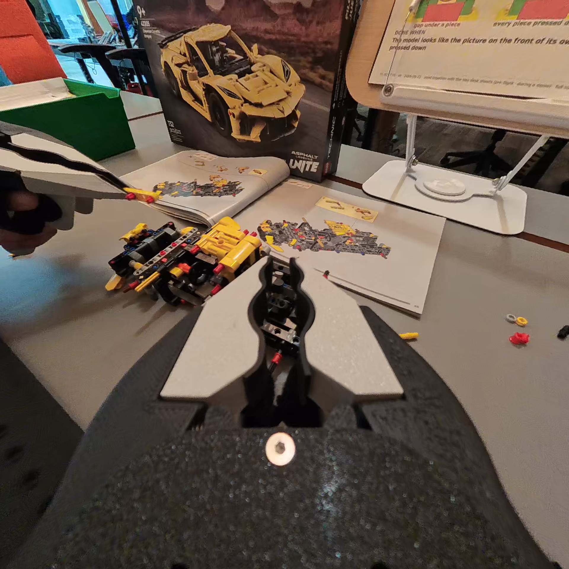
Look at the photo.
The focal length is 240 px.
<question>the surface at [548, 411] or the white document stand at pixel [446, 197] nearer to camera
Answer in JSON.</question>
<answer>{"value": "surface at [548, 411]"}</answer>
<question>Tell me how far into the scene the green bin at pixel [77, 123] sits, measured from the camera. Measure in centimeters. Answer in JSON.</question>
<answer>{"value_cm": 42}</answer>
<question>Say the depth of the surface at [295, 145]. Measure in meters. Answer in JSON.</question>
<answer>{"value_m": 0.40}</answer>
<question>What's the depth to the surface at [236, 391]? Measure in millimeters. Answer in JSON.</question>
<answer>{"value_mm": 67}</answer>
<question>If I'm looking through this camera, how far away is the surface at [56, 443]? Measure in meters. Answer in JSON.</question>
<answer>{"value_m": 0.15}</answer>
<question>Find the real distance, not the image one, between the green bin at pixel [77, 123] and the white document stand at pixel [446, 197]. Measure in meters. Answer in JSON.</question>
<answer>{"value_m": 0.64}</answer>
